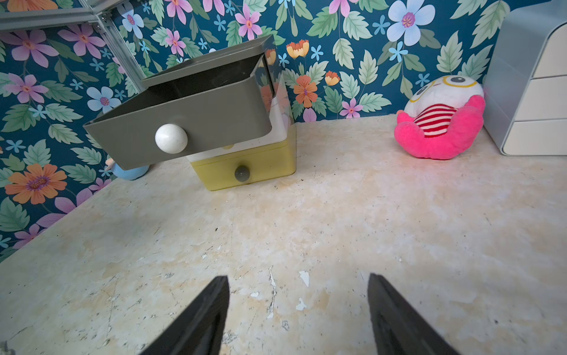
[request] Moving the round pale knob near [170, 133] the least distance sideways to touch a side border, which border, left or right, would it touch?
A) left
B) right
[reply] A
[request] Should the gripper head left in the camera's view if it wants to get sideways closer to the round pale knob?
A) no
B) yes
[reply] B
